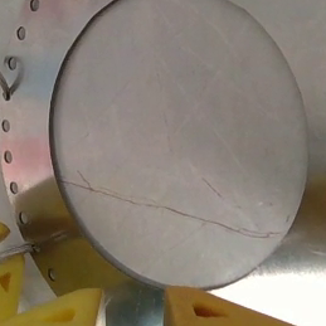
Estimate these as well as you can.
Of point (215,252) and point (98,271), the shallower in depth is point (215,252).
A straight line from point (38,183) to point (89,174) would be 1.0 inches long.
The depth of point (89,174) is 6.3 inches.
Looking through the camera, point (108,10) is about 5.7 inches away.
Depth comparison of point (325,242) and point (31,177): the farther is point (31,177).
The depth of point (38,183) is 6.8 inches.
